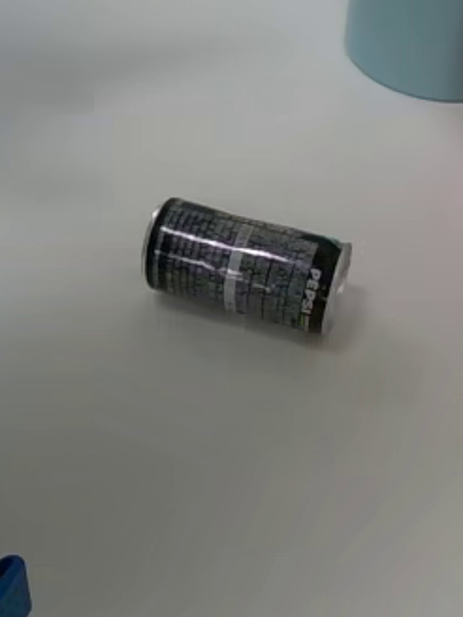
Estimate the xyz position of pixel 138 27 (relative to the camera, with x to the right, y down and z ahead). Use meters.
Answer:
(-0.072, -0.221, 0.608)

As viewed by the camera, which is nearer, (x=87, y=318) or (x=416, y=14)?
(x=87, y=318)

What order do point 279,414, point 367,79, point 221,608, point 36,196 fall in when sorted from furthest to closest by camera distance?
point 367,79
point 36,196
point 279,414
point 221,608

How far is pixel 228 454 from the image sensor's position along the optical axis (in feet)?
1.148

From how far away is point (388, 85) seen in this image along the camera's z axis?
57.0 cm

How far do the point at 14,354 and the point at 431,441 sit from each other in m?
0.216

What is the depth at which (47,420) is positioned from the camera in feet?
1.189

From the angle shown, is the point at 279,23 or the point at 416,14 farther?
the point at 279,23

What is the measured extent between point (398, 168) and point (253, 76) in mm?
142

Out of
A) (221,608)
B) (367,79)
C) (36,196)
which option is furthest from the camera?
(367,79)

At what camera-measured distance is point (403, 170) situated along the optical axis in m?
0.501

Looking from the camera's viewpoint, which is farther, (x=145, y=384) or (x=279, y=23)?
(x=279, y=23)

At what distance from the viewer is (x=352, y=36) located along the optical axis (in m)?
0.581

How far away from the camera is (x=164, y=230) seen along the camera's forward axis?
381 mm

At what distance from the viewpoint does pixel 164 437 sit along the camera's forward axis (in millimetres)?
356

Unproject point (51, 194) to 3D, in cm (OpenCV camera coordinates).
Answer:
(-10.9, -6.9, 47.1)

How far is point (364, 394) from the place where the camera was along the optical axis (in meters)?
0.374

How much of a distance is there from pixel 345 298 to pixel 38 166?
0.708 ft

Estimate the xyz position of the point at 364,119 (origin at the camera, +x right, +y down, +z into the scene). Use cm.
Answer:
(9.7, -13.7, 54.1)

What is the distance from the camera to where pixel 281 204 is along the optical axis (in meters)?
0.470

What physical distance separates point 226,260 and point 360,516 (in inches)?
5.49

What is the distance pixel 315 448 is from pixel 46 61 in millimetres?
371

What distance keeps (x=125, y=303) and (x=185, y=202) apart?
65mm
